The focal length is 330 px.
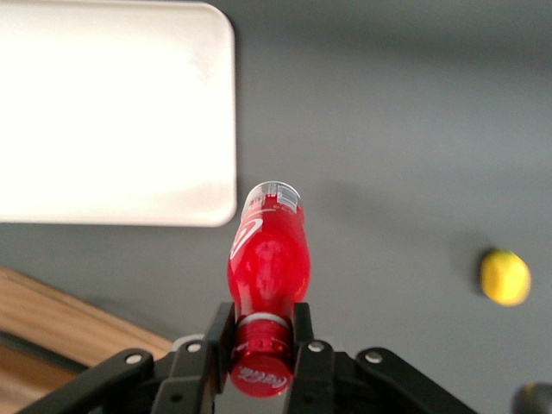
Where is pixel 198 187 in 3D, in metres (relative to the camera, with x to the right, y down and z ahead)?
(-0.108, -0.026, 0.442)

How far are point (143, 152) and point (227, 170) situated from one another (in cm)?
11.0

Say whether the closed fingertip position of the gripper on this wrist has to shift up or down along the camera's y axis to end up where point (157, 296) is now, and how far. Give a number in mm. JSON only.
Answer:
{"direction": "down", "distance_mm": 81}

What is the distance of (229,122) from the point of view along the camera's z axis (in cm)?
41.5

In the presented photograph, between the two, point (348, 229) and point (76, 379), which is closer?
point (76, 379)

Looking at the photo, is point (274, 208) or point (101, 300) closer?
point (274, 208)

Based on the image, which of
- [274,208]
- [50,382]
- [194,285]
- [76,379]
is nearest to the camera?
[76,379]

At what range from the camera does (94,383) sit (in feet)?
0.31

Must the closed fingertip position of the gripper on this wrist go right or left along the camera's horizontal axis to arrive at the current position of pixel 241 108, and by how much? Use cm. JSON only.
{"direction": "left", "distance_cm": 3.8}

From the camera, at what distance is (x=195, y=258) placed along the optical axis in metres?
0.48

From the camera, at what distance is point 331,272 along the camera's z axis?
494 millimetres

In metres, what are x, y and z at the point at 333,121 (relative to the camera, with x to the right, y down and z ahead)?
(0.067, -0.109, 0.422)

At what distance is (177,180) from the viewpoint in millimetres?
439

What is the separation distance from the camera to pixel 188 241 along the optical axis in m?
0.47

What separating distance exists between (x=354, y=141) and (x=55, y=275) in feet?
1.54

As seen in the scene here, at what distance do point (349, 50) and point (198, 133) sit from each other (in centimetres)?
21.0

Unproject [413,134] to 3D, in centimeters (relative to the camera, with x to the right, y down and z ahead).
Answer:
(17.3, -9.5, 43.0)

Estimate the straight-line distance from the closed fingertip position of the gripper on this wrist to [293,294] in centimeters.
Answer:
2.3

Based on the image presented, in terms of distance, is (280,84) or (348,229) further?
(348,229)

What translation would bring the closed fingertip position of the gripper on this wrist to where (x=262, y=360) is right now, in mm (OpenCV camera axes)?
(3, 6, -27)

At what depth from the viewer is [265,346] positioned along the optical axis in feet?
0.43

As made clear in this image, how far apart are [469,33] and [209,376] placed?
0.46 metres

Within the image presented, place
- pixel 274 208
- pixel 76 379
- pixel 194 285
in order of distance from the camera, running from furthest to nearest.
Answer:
pixel 194 285 > pixel 274 208 > pixel 76 379

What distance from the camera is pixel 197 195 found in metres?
0.45

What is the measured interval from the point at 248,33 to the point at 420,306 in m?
0.46

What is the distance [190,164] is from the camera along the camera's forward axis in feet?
1.42

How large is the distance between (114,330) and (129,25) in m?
0.41
